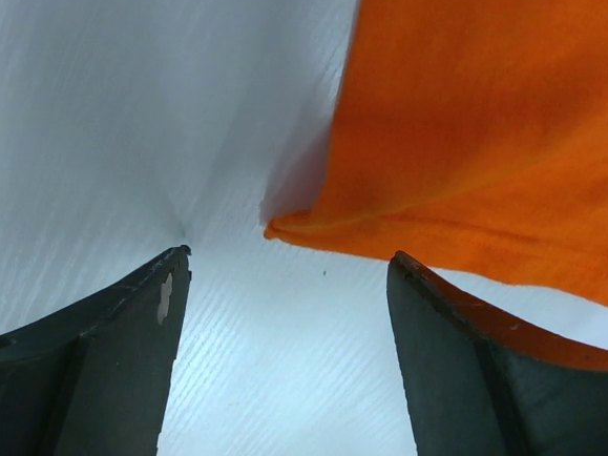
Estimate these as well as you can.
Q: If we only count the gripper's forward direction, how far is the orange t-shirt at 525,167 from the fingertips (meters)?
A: 0.033 m along the approach axis.
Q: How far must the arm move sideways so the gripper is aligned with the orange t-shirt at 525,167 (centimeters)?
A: It's 8.6 cm right.
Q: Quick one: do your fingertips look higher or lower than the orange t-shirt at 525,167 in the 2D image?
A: The fingertips are lower in the 2D image.
